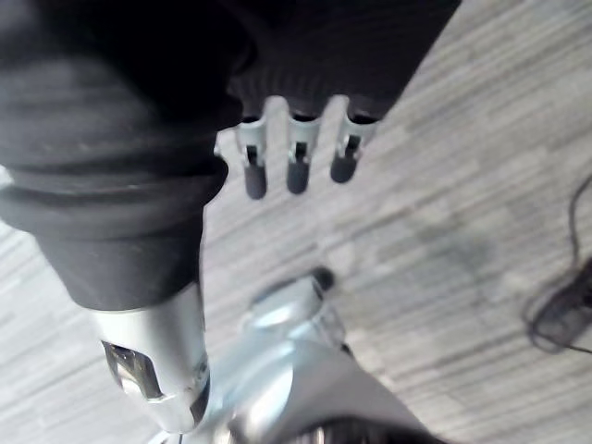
For the surface at 99,413 and the surface at 373,411, which is farther from the camera? Format: JSON
=> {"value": "surface at 99,413"}
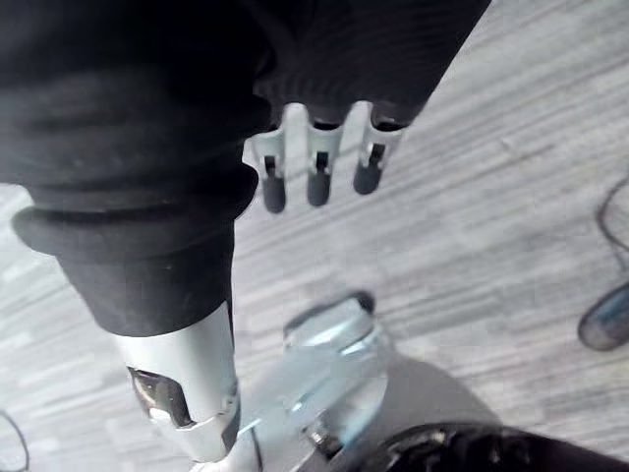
For the surface at 166,152 and the surface at 483,276, which is farther from the camera? Format: JSON
=> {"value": "surface at 483,276"}
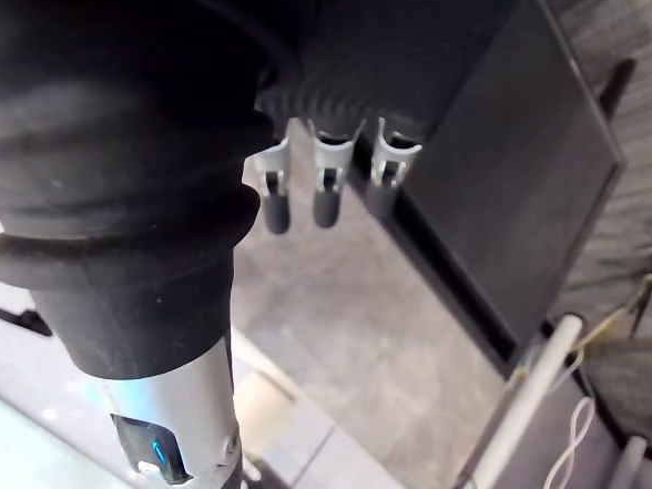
For the surface at 640,465 and the surface at 14,6, which is farther from the camera? Format: JSON
=> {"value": "surface at 640,465"}
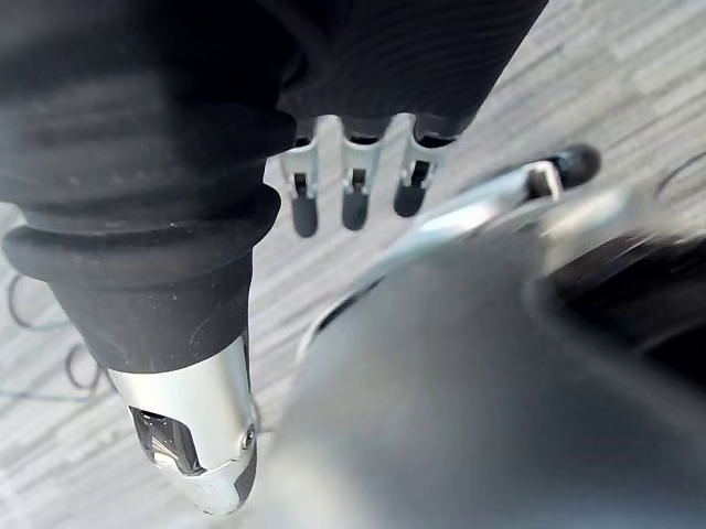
For the surface at 209,278 and the surface at 624,15, which is farther from the camera? Format: JSON
=> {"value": "surface at 624,15"}
